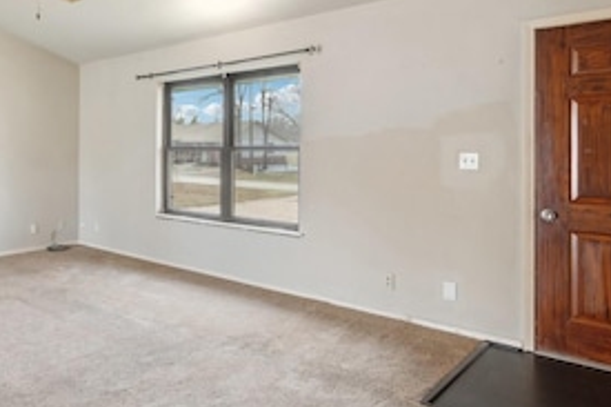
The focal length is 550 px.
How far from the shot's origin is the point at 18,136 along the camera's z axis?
5.70 metres

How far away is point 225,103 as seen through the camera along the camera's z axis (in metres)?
5.34

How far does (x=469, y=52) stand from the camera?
401 cm

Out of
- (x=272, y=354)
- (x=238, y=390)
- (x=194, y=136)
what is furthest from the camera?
(x=194, y=136)

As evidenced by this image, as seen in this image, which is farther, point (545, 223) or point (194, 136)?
point (194, 136)

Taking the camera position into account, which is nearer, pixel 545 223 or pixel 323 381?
pixel 323 381

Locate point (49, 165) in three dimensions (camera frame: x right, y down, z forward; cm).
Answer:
(-308, -44, 610)

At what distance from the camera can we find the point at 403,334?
13.5 feet

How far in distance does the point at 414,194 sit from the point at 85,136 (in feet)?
13.4

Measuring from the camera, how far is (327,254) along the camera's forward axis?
4721mm

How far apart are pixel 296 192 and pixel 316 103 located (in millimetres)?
820

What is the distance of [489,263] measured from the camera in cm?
409

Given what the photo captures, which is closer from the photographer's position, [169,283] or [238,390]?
[238,390]

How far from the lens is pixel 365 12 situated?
14.2 feet

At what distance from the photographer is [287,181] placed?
5067mm

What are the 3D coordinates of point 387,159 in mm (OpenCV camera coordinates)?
(535, -351, 4375)

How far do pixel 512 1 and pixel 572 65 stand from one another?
533 millimetres

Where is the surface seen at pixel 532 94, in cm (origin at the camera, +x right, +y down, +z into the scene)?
(131, -70, 386)

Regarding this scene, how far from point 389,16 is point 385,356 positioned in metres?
2.37

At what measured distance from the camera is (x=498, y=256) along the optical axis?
13.3 ft

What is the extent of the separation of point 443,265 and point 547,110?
1195 millimetres

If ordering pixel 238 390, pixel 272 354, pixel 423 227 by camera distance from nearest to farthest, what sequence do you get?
pixel 238 390, pixel 272 354, pixel 423 227

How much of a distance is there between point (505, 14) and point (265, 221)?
8.28 ft
